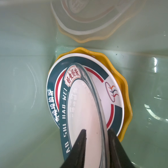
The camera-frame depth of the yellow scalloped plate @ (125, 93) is 14.0cm.
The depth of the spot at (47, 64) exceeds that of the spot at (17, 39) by 6.0cm.
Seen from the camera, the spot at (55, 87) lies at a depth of 21.3cm.
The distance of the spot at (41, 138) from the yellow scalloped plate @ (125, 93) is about 21.7cm.
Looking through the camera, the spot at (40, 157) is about 20.9cm away.
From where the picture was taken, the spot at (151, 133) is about 15.5cm away.
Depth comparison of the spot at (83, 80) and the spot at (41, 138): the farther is the spot at (41, 138).
